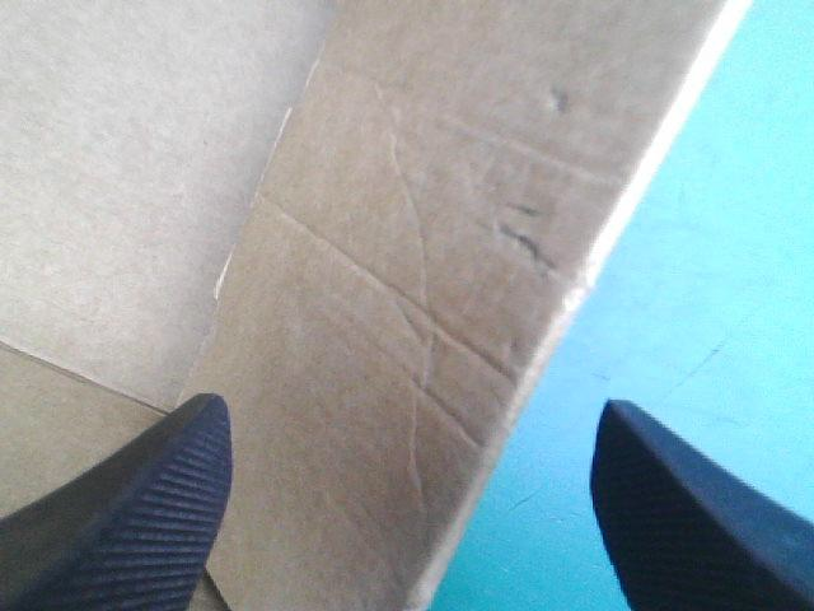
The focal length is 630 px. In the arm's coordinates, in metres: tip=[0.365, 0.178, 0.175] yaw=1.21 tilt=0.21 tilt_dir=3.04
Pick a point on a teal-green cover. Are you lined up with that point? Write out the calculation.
Teal-green cover: at (725, 229)
Going straight down, the gripper lands at: (424, 325)
Gap right in the image ≈ 0.097 m
Gap up in the image ≈ 0.034 m
Image right, in the arm's axes = (cos(yaw), sin(yaw)) = (cos(1.21), sin(1.21)) = (0.353, 0.936)
Image up, in the arm's axes = (-sin(yaw), cos(yaw)) = (-0.936, 0.353)
Move = gap right * image right + gap up * image up = 0.097 * (0.353, 0.936) + 0.034 * (-0.936, 0.353) = (0.002, 0.103) m
Goal = tip + move = (0.365, 0.178) + (0.002, 0.103) = (0.367, 0.281) m
Distance to move = sqrt(0.002^2 + 0.103^2) = 0.103 m
Lined up (within 0.02 m)? 0.103 >= 0.02, so no
